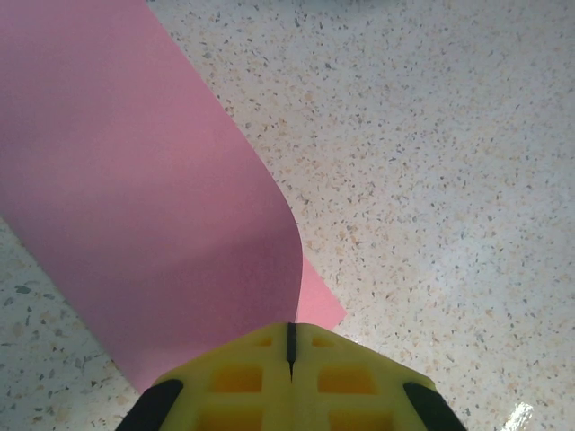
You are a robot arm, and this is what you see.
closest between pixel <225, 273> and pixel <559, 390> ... pixel <225, 273>
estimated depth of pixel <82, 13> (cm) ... 16.5
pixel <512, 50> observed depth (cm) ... 27.9
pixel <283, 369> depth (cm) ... 6.6
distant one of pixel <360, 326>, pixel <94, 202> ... pixel <360, 326>
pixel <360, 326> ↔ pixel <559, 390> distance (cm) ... 14.8
